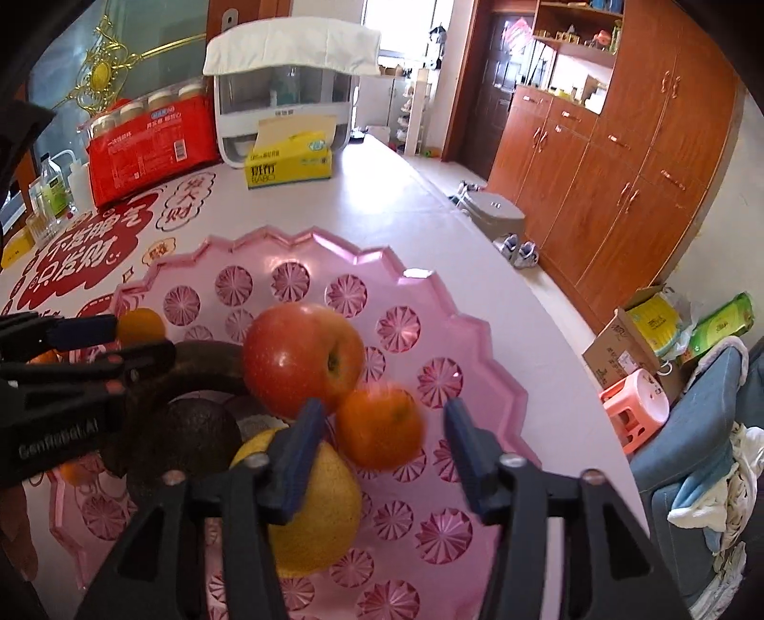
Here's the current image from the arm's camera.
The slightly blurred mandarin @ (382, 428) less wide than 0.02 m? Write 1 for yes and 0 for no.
0
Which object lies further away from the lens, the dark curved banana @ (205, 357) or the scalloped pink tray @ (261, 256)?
The more distant is the scalloped pink tray.
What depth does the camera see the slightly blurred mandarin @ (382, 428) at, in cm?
I'd say 12.7 cm.
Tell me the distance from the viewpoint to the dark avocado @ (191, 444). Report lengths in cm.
The camera is 10.9 cm from the dark avocado @ (191, 444).
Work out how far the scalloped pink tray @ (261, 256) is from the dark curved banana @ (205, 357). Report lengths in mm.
approx 83 mm
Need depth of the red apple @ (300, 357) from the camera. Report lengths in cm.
Close to 13.6 cm.
